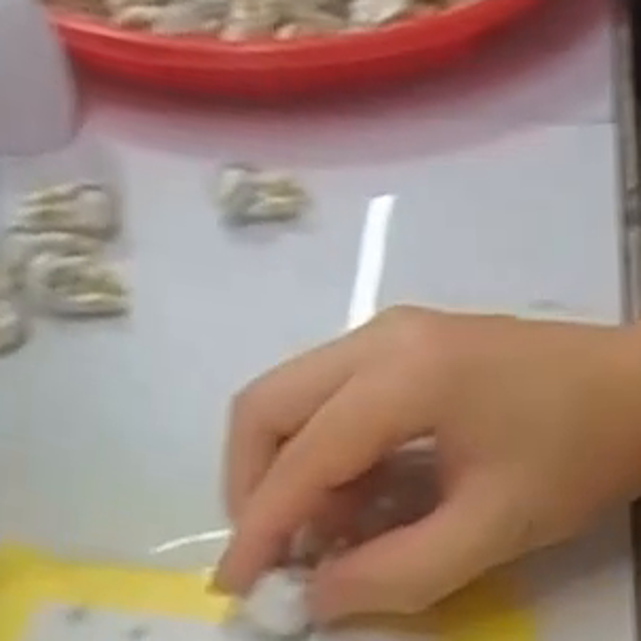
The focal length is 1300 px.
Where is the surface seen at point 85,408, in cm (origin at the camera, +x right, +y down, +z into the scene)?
(-8.9, 3.4, 50.1)

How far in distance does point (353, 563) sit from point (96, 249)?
0.18 meters

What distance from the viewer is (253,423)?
1.101 feet

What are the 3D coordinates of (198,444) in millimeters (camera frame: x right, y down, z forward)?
(-47, 49, 509)

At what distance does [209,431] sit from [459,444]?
0.21 meters

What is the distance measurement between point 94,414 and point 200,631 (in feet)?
0.61

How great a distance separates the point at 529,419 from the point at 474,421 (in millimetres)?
13

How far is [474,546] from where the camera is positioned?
1.044 ft

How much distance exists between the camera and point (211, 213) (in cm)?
46.9

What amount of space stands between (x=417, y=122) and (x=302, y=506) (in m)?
0.26

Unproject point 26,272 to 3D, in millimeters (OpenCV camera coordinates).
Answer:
(-98, -16, 442)

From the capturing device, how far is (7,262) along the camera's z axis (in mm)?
444

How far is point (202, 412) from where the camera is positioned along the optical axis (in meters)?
0.50

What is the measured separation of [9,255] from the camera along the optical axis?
44.5cm

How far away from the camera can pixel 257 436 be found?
0.34m

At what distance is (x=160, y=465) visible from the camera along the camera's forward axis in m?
0.51

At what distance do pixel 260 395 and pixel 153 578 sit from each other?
58 mm

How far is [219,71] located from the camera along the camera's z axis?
1.659ft
